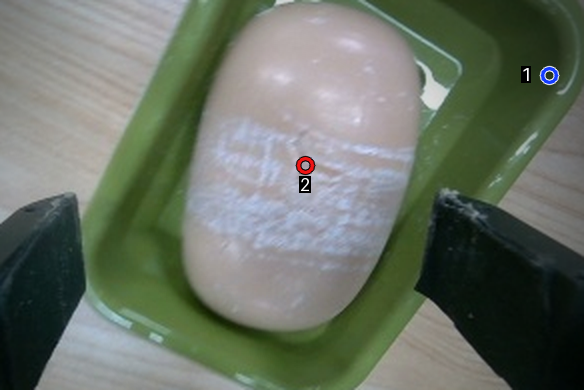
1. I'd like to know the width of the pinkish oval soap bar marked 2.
2 inches.
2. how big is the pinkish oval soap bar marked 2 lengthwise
3 inches.
